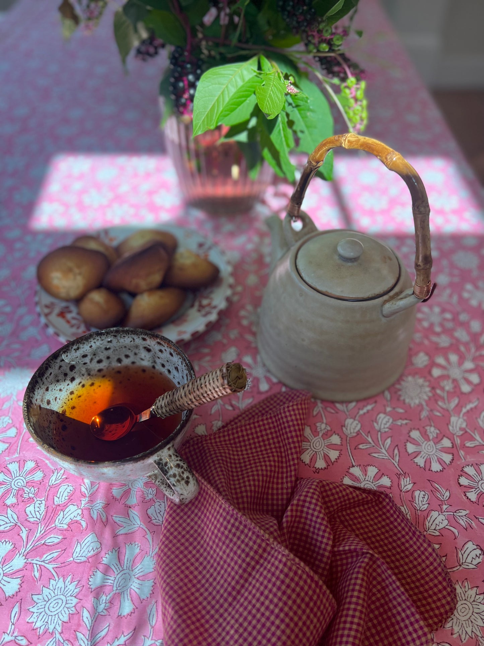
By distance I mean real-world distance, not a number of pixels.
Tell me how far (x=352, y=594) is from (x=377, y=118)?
0.95 metres

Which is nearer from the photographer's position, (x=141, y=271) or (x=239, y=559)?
(x=239, y=559)

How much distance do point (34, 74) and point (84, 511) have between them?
1.08m

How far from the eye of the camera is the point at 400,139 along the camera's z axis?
992 millimetres

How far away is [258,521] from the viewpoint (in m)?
0.43

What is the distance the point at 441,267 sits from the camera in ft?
2.45

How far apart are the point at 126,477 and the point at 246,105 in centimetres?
40

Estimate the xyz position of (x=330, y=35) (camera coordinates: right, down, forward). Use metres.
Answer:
(0.09, -0.31, 0.52)

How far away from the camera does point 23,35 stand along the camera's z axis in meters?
1.28

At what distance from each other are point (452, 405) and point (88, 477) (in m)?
0.41

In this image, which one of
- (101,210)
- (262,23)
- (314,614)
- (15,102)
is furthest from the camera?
(15,102)

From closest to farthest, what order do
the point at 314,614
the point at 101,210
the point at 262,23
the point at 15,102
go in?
the point at 314,614 → the point at 262,23 → the point at 101,210 → the point at 15,102

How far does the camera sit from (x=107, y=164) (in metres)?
0.93

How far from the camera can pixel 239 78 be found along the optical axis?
0.49 metres

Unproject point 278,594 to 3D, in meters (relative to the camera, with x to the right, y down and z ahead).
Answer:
(0.03, 0.21, 0.37)

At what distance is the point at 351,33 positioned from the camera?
61cm

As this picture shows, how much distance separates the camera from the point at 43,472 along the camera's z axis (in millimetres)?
506

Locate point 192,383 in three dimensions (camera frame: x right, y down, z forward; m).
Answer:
(-0.04, 0.05, 0.39)

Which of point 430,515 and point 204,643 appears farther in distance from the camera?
point 430,515

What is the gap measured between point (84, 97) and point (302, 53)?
710mm

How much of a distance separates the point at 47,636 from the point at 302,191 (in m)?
0.48

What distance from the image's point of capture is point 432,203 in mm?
850

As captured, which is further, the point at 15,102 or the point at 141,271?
the point at 15,102
